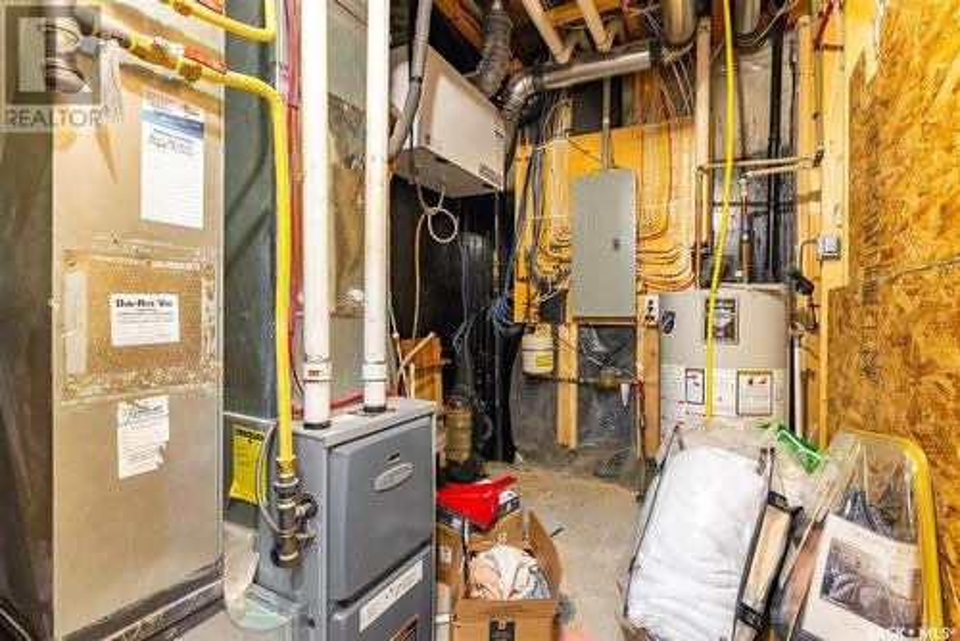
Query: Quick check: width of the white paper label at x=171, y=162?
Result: about 0.123 m
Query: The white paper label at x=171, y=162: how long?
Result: about 0.253 m
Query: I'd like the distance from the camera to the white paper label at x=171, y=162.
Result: about 1.095 m
